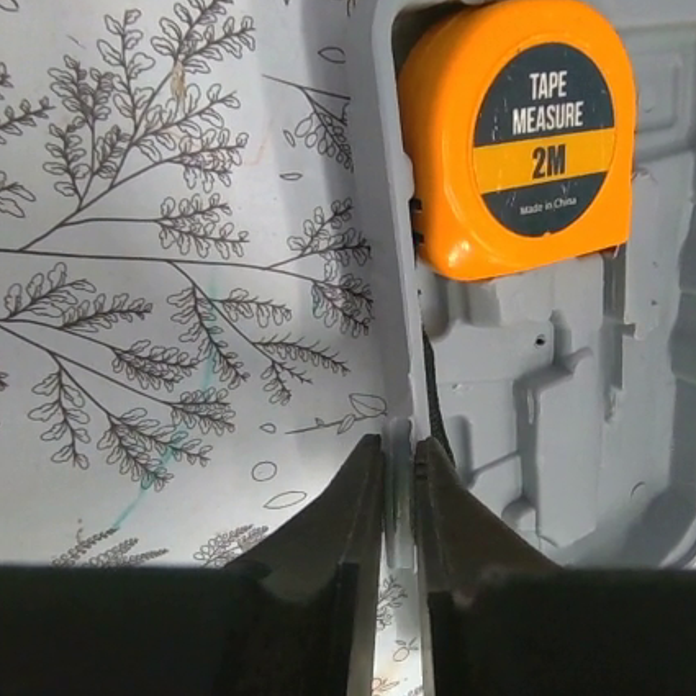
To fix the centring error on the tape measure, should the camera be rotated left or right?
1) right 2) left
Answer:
1
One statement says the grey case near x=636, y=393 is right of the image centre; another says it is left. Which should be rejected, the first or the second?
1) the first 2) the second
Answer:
2
